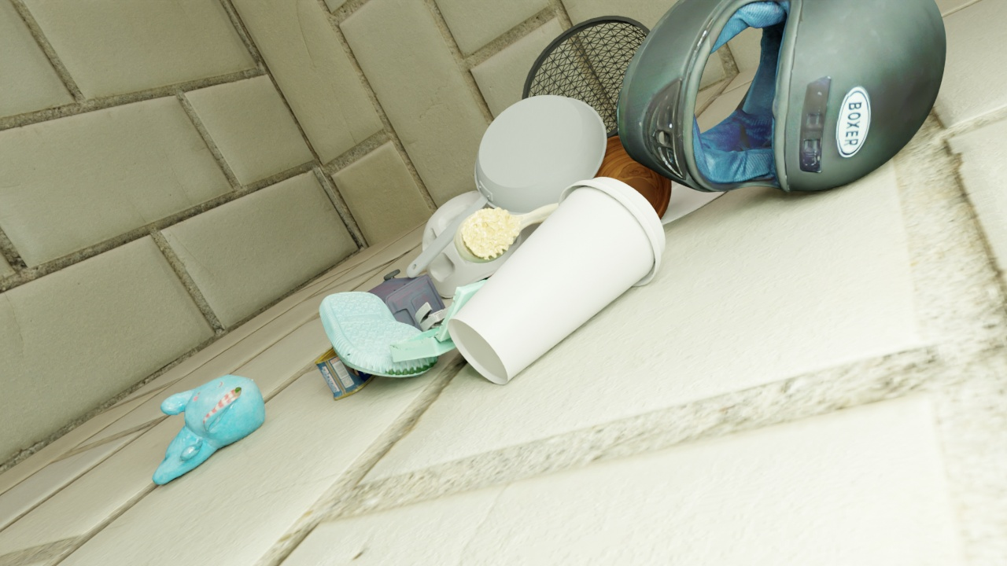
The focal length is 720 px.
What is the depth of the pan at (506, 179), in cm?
102.4
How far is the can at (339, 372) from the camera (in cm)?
99.0
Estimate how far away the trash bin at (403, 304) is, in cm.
110.3
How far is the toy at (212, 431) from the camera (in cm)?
100.8
